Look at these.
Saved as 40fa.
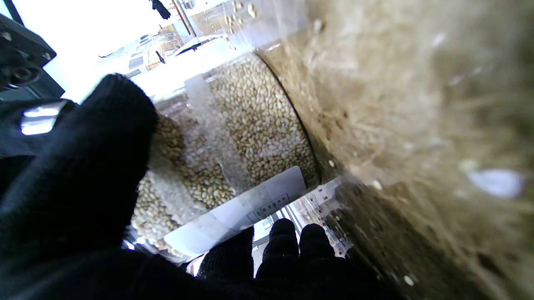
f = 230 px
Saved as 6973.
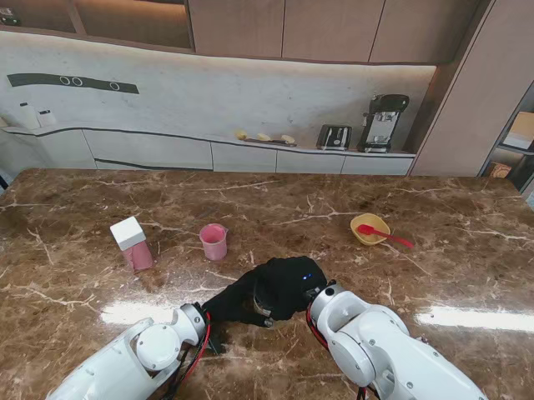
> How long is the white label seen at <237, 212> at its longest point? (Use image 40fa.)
5.8 centimetres
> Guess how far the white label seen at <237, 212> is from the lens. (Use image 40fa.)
9.0 centimetres
